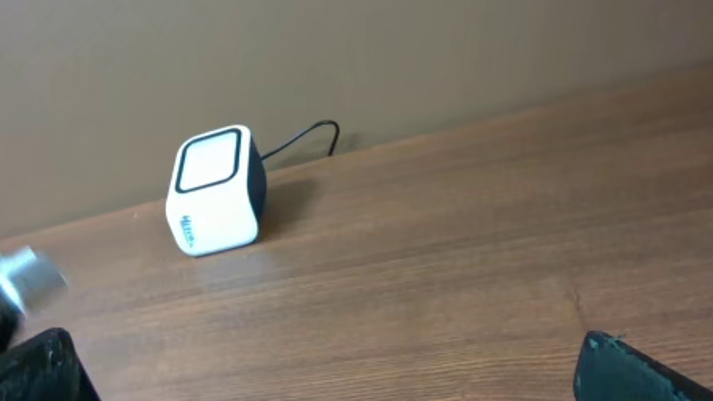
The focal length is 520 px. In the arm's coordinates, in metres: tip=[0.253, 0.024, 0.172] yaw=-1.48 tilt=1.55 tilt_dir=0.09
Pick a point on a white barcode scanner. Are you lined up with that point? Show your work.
White barcode scanner: at (220, 182)
Going straight down, the gripper lands: below the picture
Offset right in the picture ≈ -0.151 m
Offset up in the picture ≈ 0.383 m
Picture right, in the arm's axes = (cos(yaw), sin(yaw)) = (cos(-1.48), sin(-1.48)) = (0.091, -0.996)
Picture up, in the arm's axes = (-sin(yaw), cos(yaw)) = (0.996, 0.091)
Move = offset right × picture right + offset up × picture up = -0.151 × (0.091, -0.996) + 0.383 × (0.996, 0.091) = (0.368, 0.185) m
Goal = tip + move = (0.253, 0.024) + (0.368, 0.185) = (0.621, 0.209) m
Distance to move = √(0.368² + 0.185²) = 0.412 m
Lined up (within 0.02 m)? 0.412 ≥ 0.02, so no
